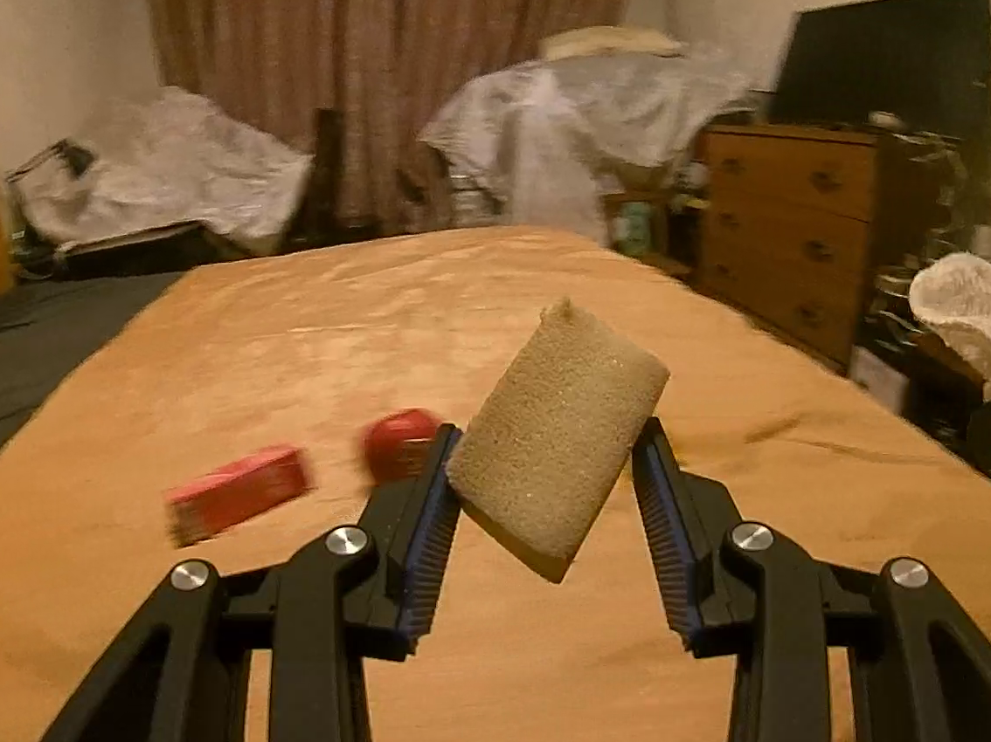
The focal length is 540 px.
[request] Determine the physical width of the tan sponge.
Options: 0.03 m | 0.05 m | 0.07 m | 0.11 m
[reply] 0.03 m
[request] In the actual world, the tan sponge seen at <535, 467> is how far from the red box seen at <263, 479>?
Options: 0.75 m | 0.39 m
[reply] 0.39 m
[request] What's nearer the camera in this picture, the red box seen at <263, 479> or the cloth seen at <549, 727>?
Options: the cloth | the red box
[reply] the cloth
[request] How far does the tan sponge lie from the point of view of this shot?
Options: 0.10 m | 0.20 m | 0.40 m | 0.77 m
[reply] 0.10 m
